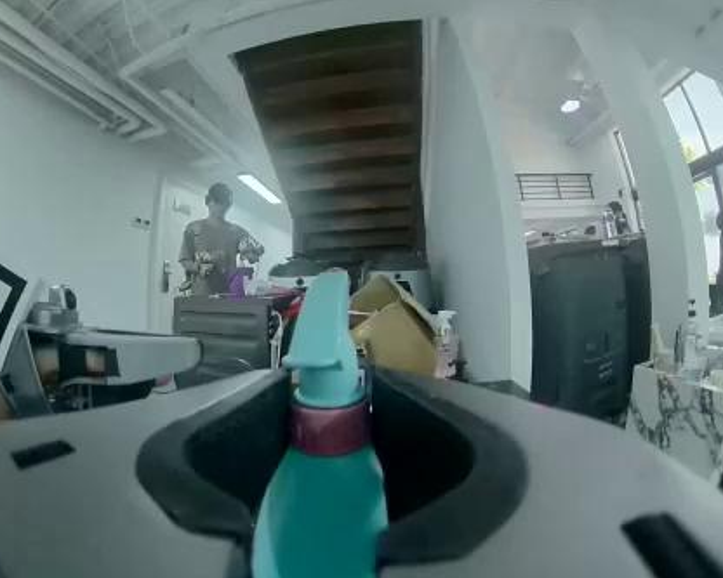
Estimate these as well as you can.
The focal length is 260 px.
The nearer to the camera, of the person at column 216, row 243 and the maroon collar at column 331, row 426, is the maroon collar.
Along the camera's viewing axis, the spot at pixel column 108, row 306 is 1.62 m out.
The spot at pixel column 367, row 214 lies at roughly 2.59 m from the camera.
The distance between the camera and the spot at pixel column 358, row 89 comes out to 1.46 m.
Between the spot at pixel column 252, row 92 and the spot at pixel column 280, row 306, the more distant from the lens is the spot at pixel column 252, row 92.
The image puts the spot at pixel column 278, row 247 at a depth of 4.03 m.
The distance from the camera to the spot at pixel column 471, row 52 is 0.99 m.
